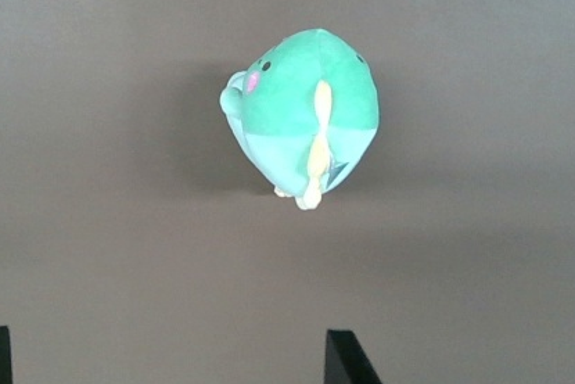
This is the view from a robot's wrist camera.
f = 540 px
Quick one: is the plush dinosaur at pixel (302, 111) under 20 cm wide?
Yes
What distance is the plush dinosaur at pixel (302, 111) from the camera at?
Approx. 37.3 cm
